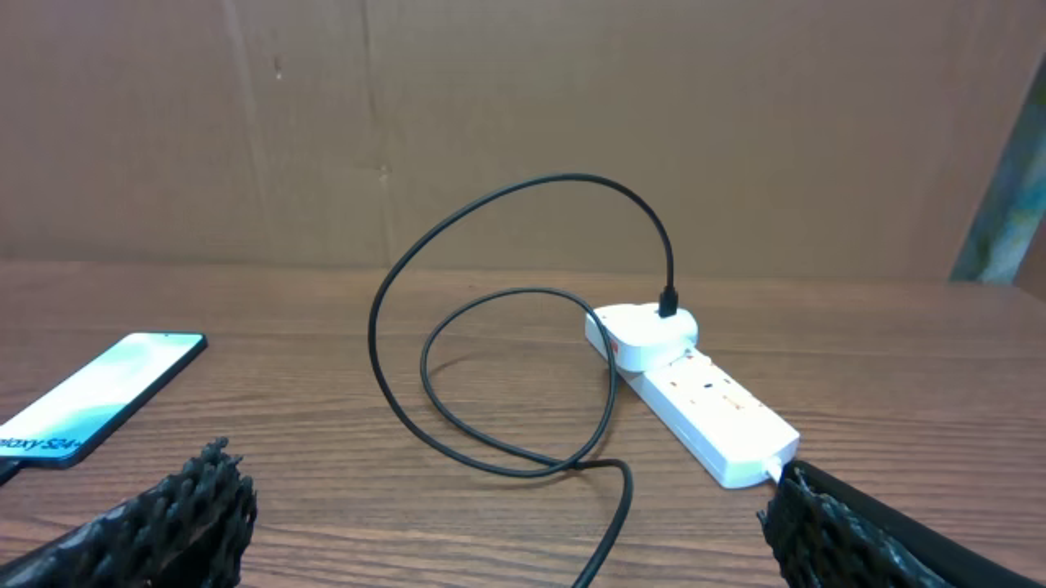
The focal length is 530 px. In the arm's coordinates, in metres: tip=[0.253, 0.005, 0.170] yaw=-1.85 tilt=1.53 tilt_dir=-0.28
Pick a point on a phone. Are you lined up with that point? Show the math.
Phone: at (62, 425)
Where the gripper would land if it went straight down: below the picture
Offset right in the picture ≈ -0.318 m
Offset up in the picture ≈ 0.217 m
Picture right, in the arm's axes = (cos(yaw), sin(yaw)) = (cos(-1.85), sin(-1.85)) = (-0.276, -0.961)
Picture up, in the arm's axes = (-sin(yaw), cos(yaw)) = (0.961, -0.276)
Move = offset right × picture right + offset up × picture up = -0.318 × (-0.276, -0.961) + 0.217 × (0.961, -0.276) = (0.296, 0.246) m
Target = tip + move = (0.253, 0.005) + (0.296, 0.246) = (0.549, 0.251) m
Distance to move = √(0.296² + 0.246²) = 0.385 m
Lined up (within 0.02 m)? 0.385 ≥ 0.02, so no
